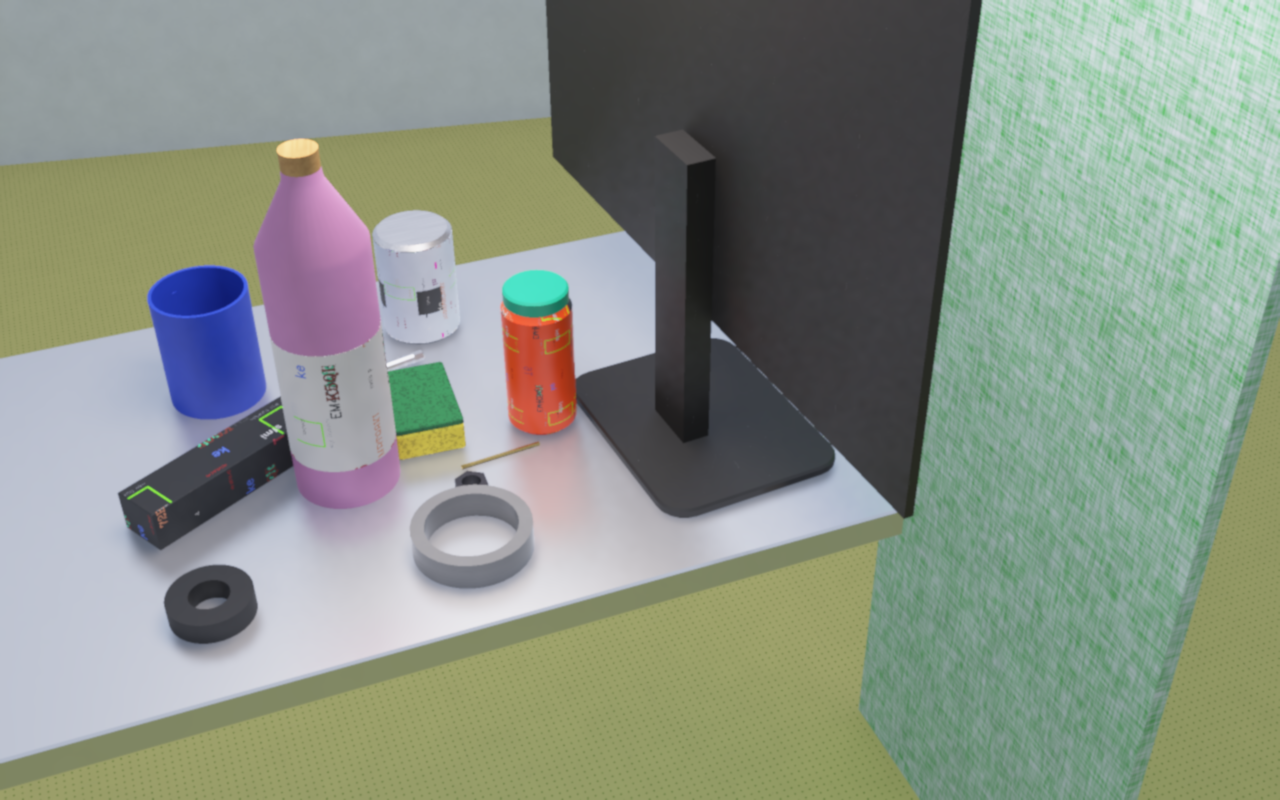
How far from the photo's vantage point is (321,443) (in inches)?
47.69

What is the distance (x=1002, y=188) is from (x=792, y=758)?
0.990 metres

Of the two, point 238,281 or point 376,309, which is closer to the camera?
point 376,309

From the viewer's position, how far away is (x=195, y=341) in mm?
1303

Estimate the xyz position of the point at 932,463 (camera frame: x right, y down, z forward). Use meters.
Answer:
(0.368, 0.080, 1.884)

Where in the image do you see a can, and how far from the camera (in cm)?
(417, 276), 139.8 cm

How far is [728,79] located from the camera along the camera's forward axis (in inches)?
43.40

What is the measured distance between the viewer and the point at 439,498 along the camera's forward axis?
122.5 centimetres

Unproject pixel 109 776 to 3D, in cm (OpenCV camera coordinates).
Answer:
(-77.7, 55.2, 219.6)

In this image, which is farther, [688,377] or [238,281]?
[238,281]

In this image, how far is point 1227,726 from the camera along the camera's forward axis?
2.259m

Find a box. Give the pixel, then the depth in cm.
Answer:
[208, 477], 122.6 cm

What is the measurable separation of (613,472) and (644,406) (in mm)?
86

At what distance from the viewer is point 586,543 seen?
121.6 cm

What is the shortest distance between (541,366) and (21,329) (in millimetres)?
2234

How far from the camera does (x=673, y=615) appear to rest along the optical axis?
96.69 inches

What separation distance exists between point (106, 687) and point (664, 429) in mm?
504

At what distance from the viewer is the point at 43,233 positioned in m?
3.473
